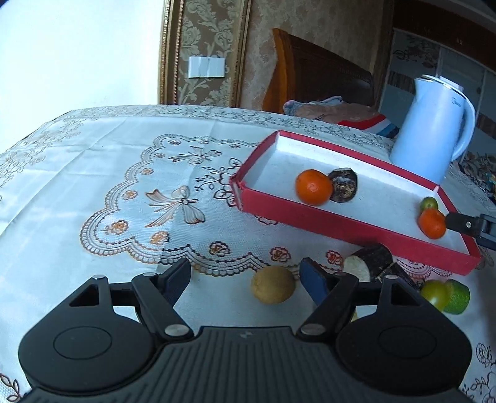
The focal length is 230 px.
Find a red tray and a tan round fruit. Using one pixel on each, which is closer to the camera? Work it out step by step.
Red tray: pixel (341, 222), depth ≈ 20.3 cm
Tan round fruit: pixel (273, 284), depth ≈ 14.9 cm
Depths: 14.9 < 20.3
Answer: tan round fruit
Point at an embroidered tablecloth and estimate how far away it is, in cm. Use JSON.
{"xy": [124, 192], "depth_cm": 24.0}
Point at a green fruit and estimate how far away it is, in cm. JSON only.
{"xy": [428, 203], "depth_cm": 26.0}
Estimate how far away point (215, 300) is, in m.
0.15
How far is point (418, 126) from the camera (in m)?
0.37
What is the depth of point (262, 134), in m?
0.44
